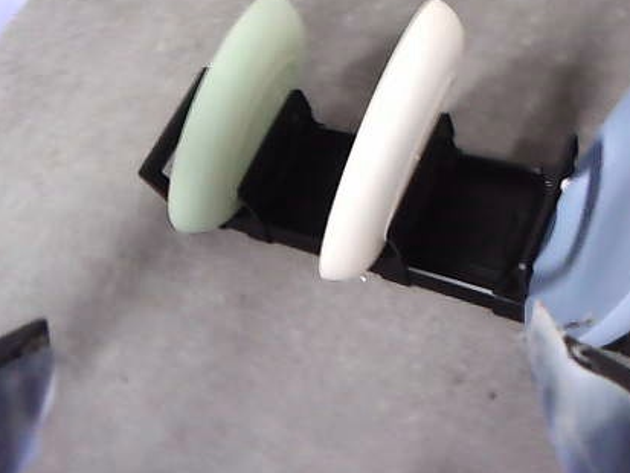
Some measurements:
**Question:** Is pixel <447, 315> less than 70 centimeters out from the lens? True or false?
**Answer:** True.

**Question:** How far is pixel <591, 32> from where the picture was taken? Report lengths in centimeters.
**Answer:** About 57.3 centimeters from the camera.

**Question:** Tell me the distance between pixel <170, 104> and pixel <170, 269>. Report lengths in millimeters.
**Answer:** Roughly 202 millimeters.

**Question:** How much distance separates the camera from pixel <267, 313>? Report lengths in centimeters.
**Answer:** Looks like 56.0 centimeters.

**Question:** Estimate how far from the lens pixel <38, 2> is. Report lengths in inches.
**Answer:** 36.1 inches.

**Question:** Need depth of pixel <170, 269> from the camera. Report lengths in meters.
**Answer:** It's 0.619 meters away.

